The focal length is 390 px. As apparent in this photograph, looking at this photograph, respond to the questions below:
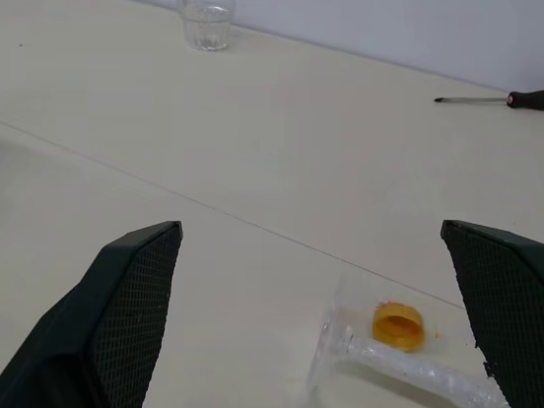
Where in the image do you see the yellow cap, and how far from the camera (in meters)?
[396,322], 0.245 meters

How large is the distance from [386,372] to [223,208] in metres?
0.17

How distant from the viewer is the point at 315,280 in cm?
27.6

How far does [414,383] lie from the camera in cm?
22.5

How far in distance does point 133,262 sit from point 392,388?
0.20 m

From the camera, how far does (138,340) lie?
0.07 m

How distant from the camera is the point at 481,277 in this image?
0.281 ft

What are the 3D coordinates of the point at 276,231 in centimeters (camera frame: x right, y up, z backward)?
(0.3, -2.1, -30.8)

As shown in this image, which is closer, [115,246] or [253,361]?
[115,246]

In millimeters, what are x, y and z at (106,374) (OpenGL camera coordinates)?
(-26, -27, -61)

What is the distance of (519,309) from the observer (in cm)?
7.3

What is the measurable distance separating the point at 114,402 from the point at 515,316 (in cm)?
7.3

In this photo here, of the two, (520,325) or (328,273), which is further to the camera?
(328,273)

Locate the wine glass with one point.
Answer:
(396, 363)

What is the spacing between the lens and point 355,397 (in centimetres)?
21.8

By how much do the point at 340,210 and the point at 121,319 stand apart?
0.28 metres

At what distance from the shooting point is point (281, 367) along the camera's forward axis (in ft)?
0.75

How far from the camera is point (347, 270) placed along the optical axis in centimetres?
28.5

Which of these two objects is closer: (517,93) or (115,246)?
(115,246)
